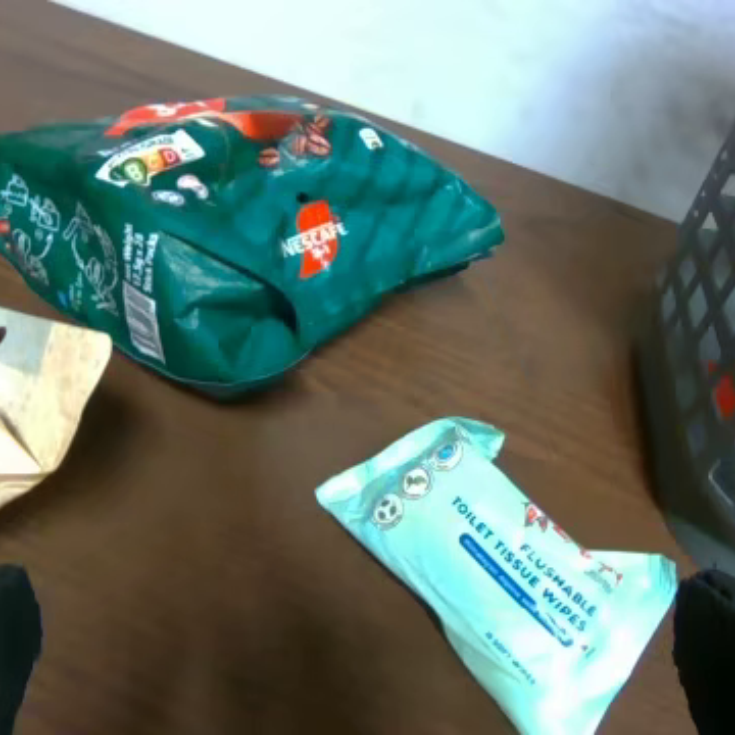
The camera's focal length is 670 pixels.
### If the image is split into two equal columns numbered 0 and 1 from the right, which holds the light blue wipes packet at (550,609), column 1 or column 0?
column 0

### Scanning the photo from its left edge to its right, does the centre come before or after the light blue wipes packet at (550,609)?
before

